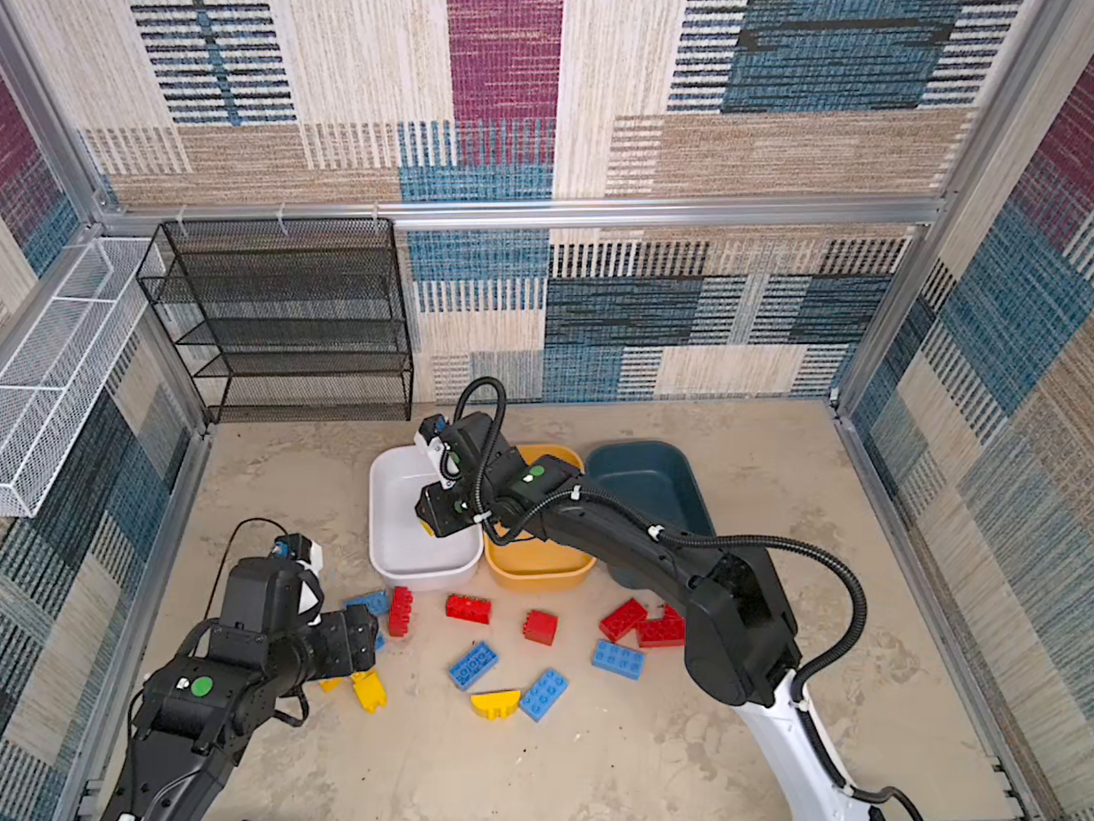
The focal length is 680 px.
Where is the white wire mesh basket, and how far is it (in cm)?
(105, 292), 91.2 cm
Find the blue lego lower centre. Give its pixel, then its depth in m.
(548, 689), 0.887 m
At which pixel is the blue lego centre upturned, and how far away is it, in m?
(476, 663), 0.908 m
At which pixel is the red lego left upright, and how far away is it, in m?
(403, 598), 0.968 m
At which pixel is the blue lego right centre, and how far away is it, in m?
(614, 658), 0.913 m
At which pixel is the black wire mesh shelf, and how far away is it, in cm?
(272, 319), 112.2 cm
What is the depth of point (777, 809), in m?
0.811
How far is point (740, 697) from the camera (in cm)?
58.4
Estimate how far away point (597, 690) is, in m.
0.905
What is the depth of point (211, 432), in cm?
123.4
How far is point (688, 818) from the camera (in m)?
0.805
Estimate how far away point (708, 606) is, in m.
0.554
